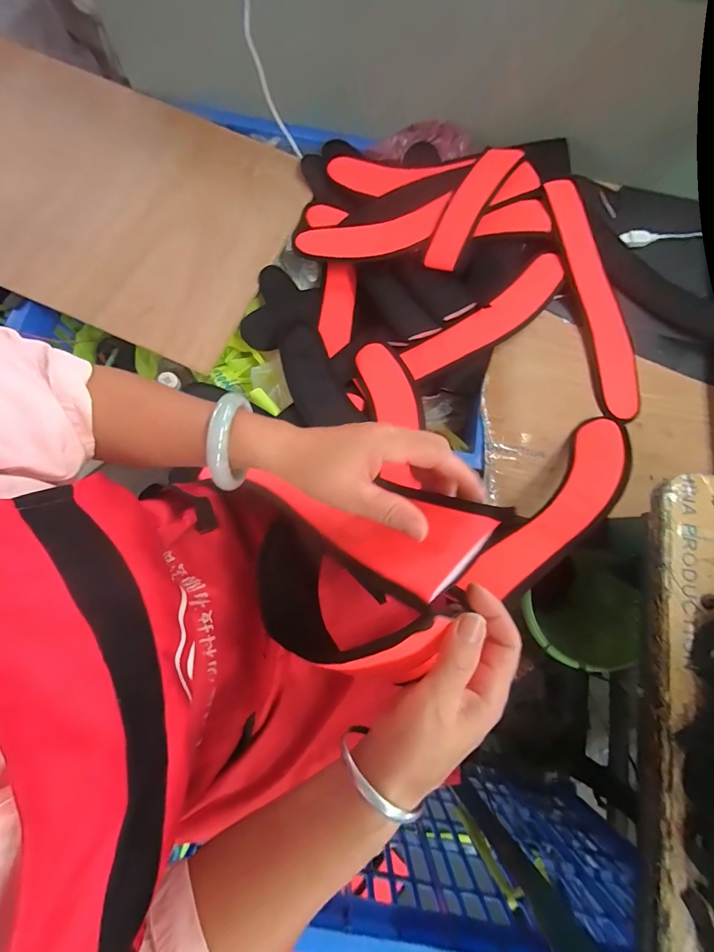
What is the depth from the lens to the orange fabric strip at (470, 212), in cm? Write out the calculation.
Edges: (505, 148), (430, 268)
Real span across the line of sight: about 24.8 cm
Span in the image = sqrt((505 - 430)^2 + (268 - 148)^2) = 142 px
Focal length: about 380 px
Depth = focal length * real span / span in the image = 380 * 24.8 / 142 = 66.4 cm
